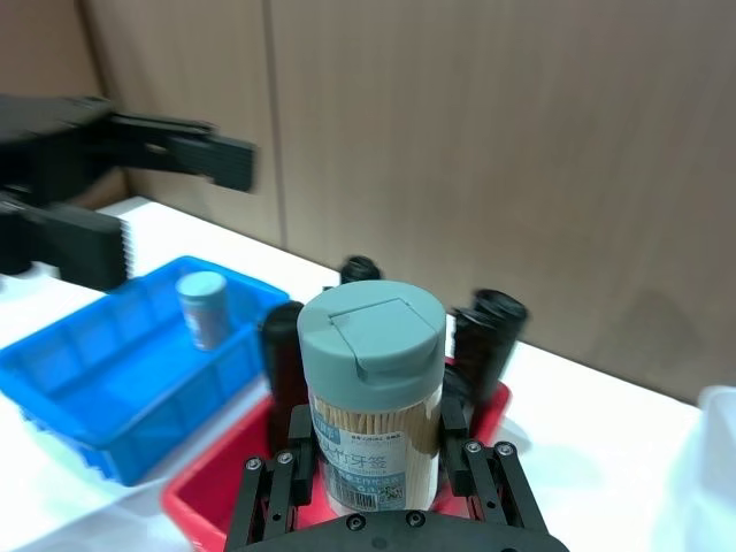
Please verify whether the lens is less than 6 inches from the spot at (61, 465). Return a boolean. false
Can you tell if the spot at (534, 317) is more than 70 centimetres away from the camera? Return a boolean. false
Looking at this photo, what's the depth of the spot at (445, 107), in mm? 488 millimetres
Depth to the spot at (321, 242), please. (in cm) 68.4 centimetres
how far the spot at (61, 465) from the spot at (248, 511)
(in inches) 15.1 inches
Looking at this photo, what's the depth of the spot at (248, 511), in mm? 120 millimetres
